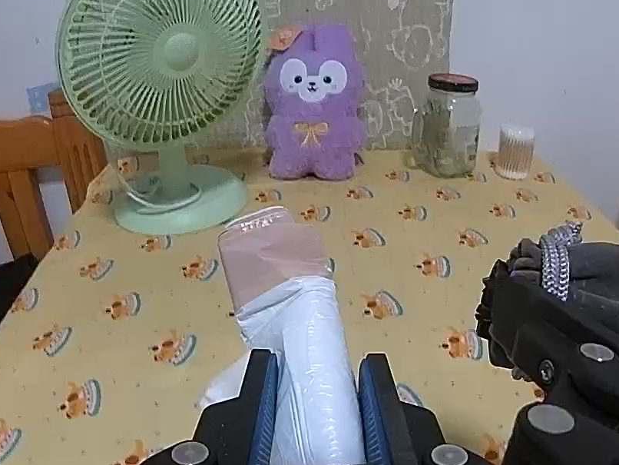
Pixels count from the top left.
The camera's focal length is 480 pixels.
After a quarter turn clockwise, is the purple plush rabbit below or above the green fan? below
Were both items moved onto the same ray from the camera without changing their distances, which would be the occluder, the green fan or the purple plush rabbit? the green fan
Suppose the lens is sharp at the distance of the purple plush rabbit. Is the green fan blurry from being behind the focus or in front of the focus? in front of the focus
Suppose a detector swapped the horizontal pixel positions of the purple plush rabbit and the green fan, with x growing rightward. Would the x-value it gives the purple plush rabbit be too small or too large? too small
